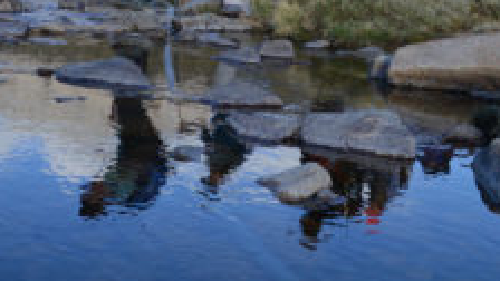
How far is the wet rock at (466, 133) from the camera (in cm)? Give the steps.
Endpoints: (443, 136), (484, 139)
Physical span ≈ 31.2 cm
Span in pixels = √((484 − 443)² + (139 − 136)²) = 41 px
Focal length ≈ 830 px
Depth = focal length × physical span / span in pixels = 830 × 31.2 / 41 = 631.6 cm
